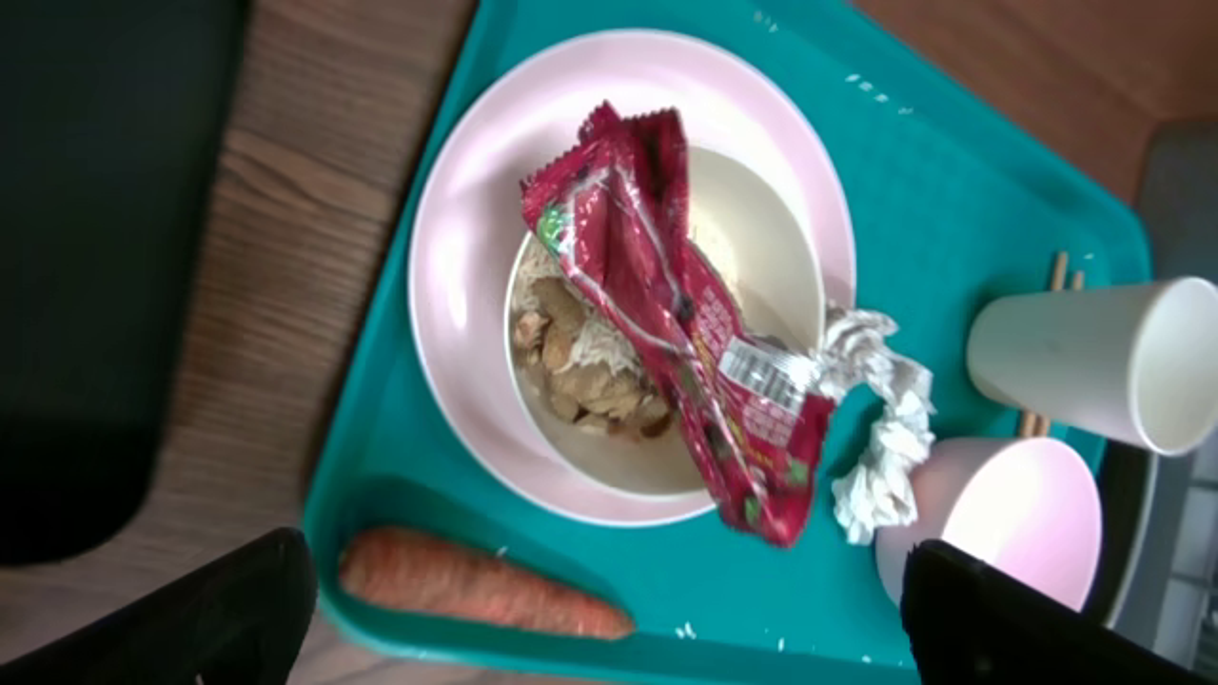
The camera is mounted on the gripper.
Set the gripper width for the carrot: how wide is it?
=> 2.2 cm
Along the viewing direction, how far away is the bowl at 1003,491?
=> 31.7 cm
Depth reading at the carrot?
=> 20.5 cm
